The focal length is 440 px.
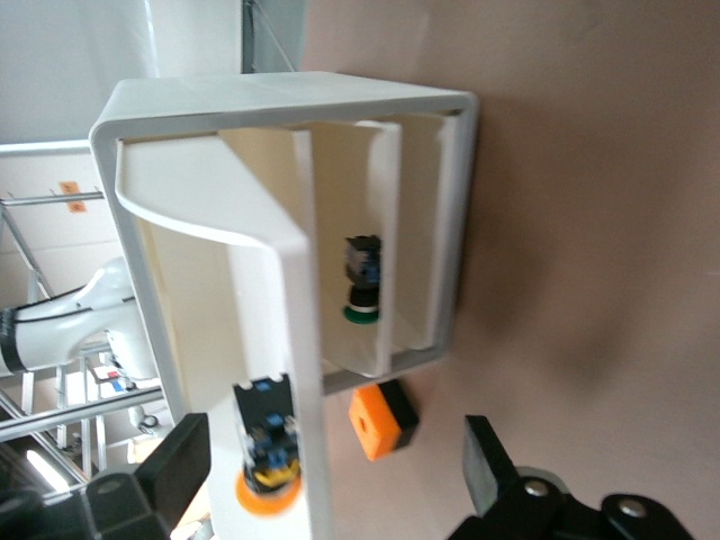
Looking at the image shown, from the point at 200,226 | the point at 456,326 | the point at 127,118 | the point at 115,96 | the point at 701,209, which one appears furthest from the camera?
the point at 456,326

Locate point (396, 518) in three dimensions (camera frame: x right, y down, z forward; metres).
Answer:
(0.055, 0.408, 0.727)

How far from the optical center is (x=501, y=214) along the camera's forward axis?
0.375 metres

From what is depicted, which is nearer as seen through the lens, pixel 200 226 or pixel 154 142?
pixel 200 226

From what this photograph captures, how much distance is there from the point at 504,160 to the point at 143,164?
0.270 metres

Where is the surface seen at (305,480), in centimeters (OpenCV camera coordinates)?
(-2.8, 9.8, 20.6)

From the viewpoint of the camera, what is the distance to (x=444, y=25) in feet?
1.311

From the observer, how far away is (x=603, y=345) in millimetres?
303

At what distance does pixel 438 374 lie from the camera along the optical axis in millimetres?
521

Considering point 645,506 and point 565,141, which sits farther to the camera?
point 565,141

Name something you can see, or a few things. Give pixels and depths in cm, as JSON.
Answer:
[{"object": "green-capped button", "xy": [361, 276], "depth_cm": 39.0}, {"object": "drawer lip", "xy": [281, 326], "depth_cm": 16.9}]

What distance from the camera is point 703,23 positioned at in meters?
0.220

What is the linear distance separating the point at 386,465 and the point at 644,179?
0.615m

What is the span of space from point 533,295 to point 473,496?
0.830 ft

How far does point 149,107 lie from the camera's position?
30.8 centimetres

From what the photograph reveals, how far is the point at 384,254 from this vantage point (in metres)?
0.382

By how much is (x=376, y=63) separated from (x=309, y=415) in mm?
466

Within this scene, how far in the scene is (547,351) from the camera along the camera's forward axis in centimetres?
35.2
